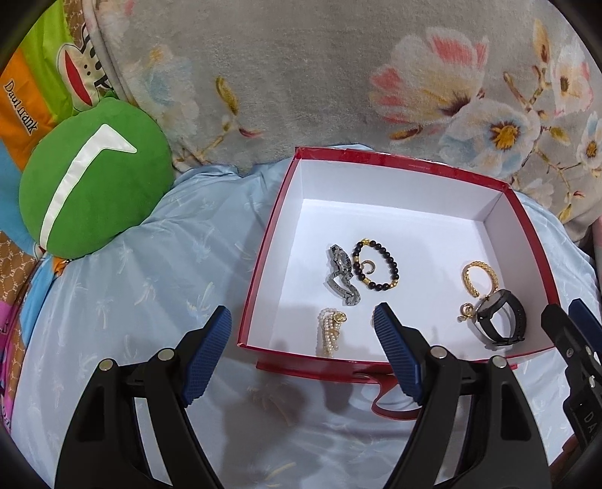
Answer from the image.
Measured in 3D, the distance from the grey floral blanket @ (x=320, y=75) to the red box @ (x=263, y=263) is 268 mm.
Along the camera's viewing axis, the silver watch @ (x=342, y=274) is 258 mm out.
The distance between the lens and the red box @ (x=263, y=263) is 184 mm.
